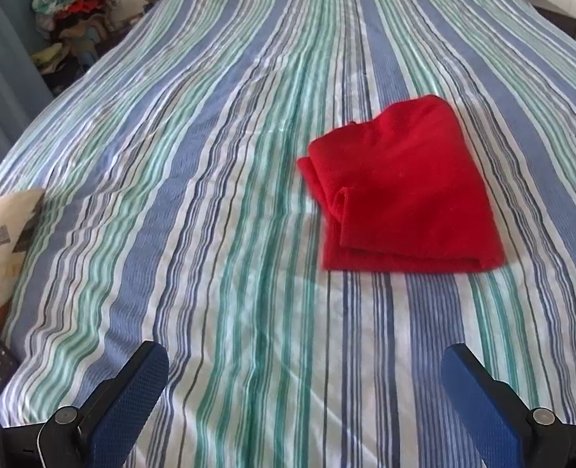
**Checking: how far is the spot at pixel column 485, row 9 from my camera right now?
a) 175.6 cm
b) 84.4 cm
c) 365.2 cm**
b) 84.4 cm

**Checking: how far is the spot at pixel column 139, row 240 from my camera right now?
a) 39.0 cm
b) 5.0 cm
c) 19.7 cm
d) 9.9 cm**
a) 39.0 cm

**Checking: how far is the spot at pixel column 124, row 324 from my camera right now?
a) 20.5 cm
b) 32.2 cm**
b) 32.2 cm

